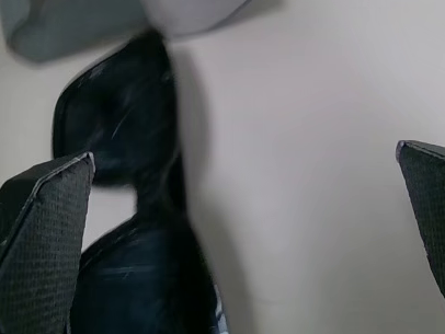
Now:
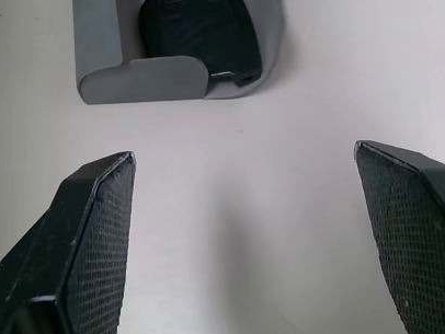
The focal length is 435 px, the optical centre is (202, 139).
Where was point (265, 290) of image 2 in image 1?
[229, 250]
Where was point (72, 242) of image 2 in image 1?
on the gripper
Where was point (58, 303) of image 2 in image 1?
on the gripper
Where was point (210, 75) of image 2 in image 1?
moved
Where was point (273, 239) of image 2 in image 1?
[237, 194]
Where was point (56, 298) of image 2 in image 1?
on the gripper
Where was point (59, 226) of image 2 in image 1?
on the gripper
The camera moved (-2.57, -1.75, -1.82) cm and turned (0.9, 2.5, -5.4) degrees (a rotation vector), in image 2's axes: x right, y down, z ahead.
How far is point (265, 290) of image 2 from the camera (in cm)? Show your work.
Match in image 1: (229, 250)
Lens distortion: small
Without the rotation = (229, 250) rotated by (-0.9, -2.5, 5.4) degrees = (199, 258)
Disparity in x = 199 - 265 = -66 px
Pixels from centre = 199 - 202 = -3 px
Depth = (focal length × move right - pixels from centre × move ahead) / disparity = (435 × (-2.57) - (-3) × (-1.82)) / (-66) = (-1117.95 - 5.46) / (-66) = -1123.41 / (-66) = 17.0 cm
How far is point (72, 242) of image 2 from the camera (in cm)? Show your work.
Match in image 1: it moves with the camera, so can't triangulate
Depth by eye ≈ 6.4 cm
